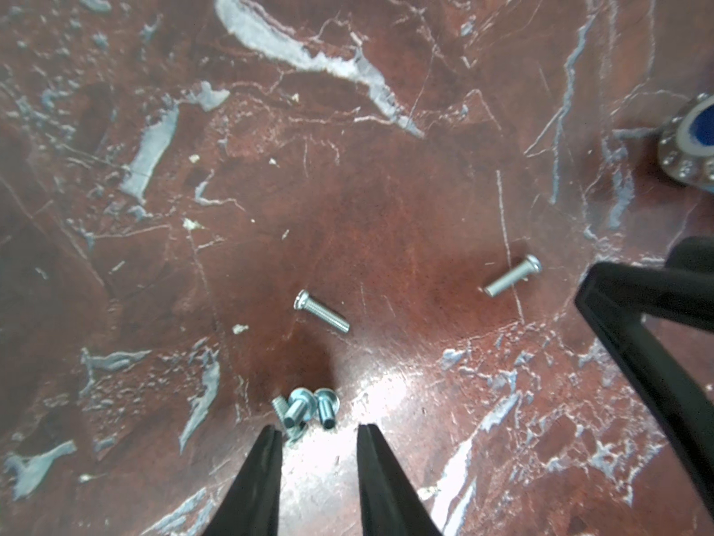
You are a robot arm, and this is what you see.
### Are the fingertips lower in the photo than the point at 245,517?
no

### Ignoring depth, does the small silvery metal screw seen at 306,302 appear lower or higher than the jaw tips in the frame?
higher

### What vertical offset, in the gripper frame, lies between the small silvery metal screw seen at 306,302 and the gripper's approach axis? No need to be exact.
up 1 inch

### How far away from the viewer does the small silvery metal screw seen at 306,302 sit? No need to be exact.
4 inches

